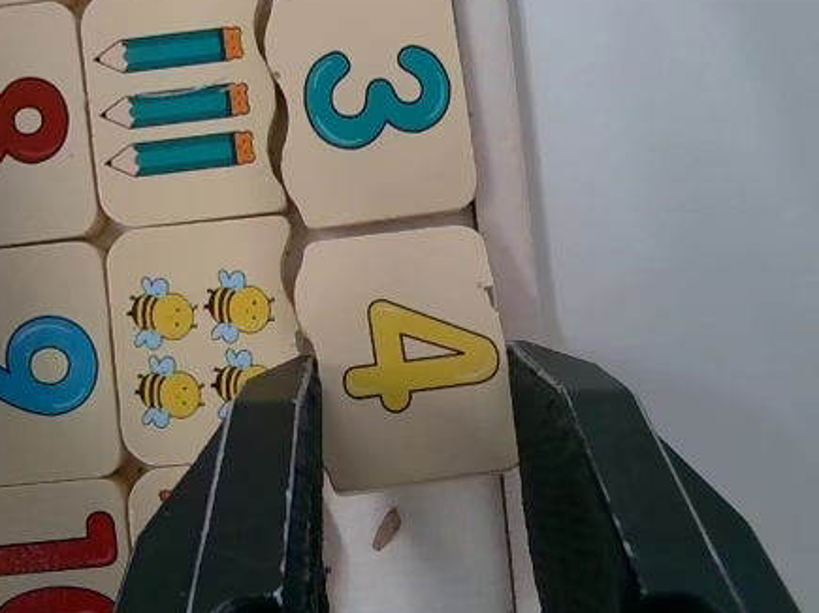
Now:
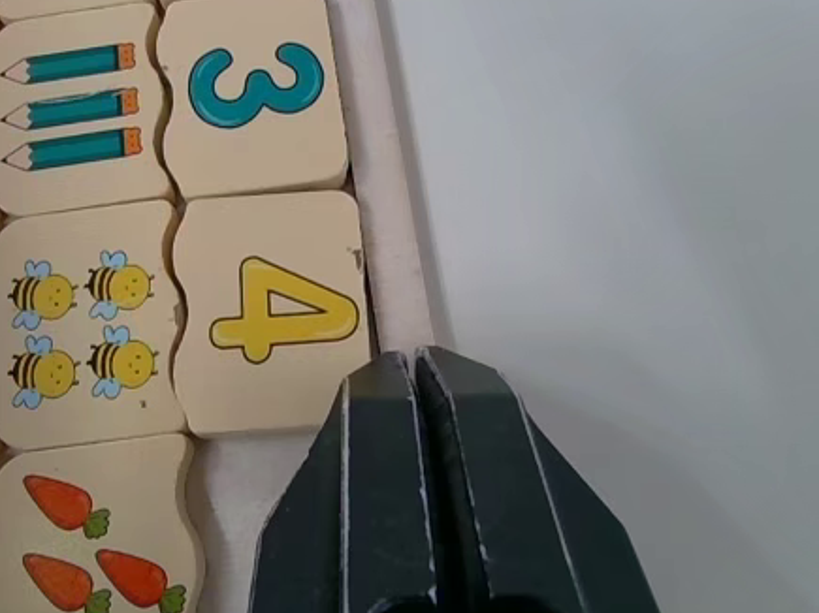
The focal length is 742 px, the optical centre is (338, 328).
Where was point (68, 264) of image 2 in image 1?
[186, 282]
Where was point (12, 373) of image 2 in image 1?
[138, 392]
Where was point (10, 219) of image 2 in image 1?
[121, 229]
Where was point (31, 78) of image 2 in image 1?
[129, 65]
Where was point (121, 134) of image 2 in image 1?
[232, 138]
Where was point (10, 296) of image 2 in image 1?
[129, 313]
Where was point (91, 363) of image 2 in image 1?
[215, 386]
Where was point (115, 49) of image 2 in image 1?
[220, 34]
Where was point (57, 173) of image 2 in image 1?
[166, 181]
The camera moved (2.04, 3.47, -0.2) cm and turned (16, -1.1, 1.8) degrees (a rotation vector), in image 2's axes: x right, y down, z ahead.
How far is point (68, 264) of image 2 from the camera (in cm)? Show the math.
Match in image 1: (186, 282)
Lens distortion: small
Without the rotation = (186, 282) rotated by (-16, 1.1, -1.8) degrees = (199, 496)
Disparity in y = 496 − 264 = 232 px
Pixels from centre = 496 − 328 = 168 px
Depth = (focal length × move down − pixels from centre × move ahead) ÷ disparity = (742 × 3.47 − 168 × (-0.2)) ÷ 232 = (2574.74 − (-33.6)) ÷ 232 = 2608.34 ÷ 232 = 11.2 cm
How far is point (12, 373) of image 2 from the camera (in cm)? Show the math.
Match in image 1: (138, 392)
Lens distortion: small
Without the rotation = (138, 392) rotated by (-16, 1.1, -1.8) degrees = (146, 617)
Disparity in y = 617 − 373 = 244 px
Pixels from centre = 617 − 328 = 289 px
Depth = (focal length × move down − pixels from centre × move ahead) ÷ disparity = (742 × 3.47 − 289 × (-0.2)) ÷ 244 = (2574.74 − (-57.8)) ÷ 244 = 2632.54 ÷ 244 = 10.8 cm
